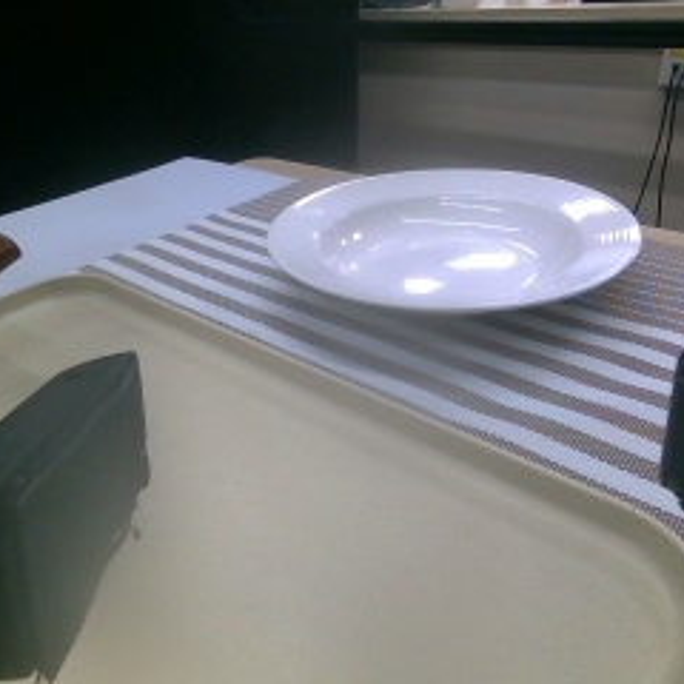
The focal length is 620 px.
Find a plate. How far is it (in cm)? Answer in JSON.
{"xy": [454, 240], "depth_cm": 40.9}
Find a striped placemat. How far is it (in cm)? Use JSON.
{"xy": [545, 377], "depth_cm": 28.5}
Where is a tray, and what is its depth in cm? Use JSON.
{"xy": [363, 551], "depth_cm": 20.4}
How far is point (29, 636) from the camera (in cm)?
6.0
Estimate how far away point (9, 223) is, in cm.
52.6
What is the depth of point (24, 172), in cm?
84.5
